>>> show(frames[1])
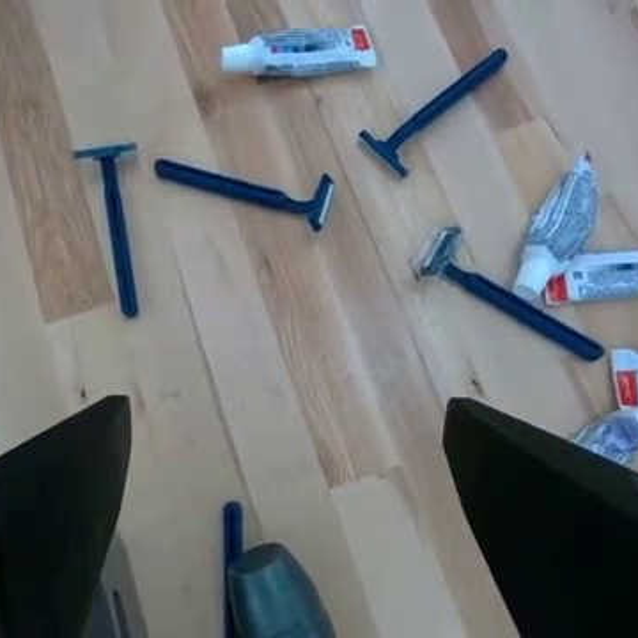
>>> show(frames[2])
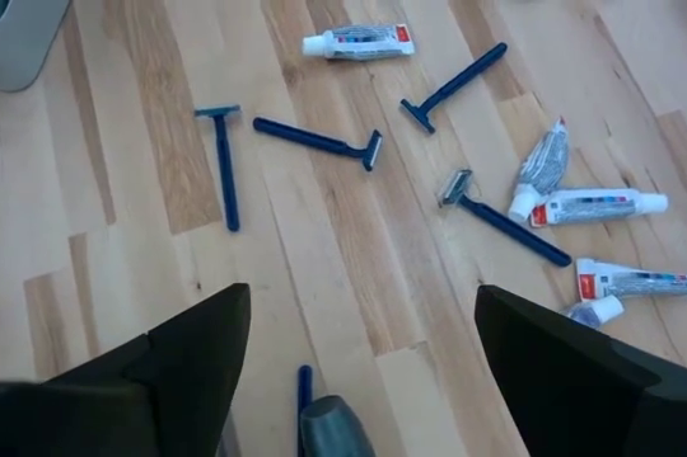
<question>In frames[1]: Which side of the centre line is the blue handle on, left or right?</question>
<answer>Left</answer>
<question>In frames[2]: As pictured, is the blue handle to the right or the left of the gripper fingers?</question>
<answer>Right</answer>
